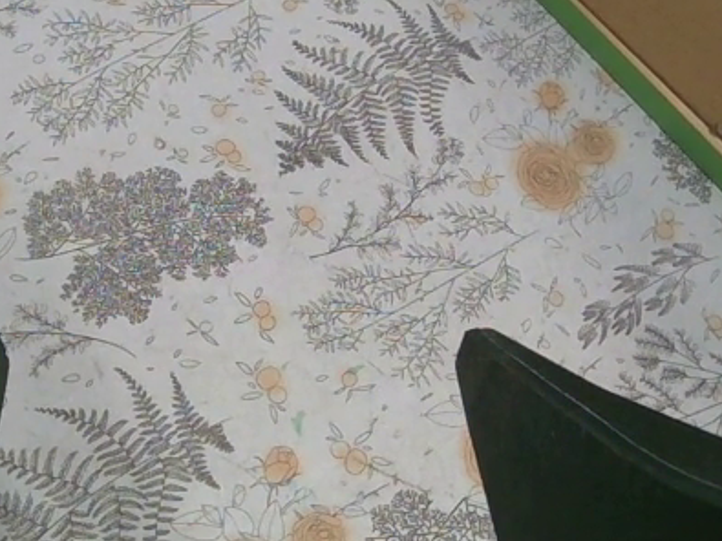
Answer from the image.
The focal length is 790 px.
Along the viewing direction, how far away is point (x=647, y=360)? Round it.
47 centimetres
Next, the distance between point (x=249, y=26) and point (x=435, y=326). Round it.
21 centimetres
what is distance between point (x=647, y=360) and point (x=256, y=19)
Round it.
30 centimetres
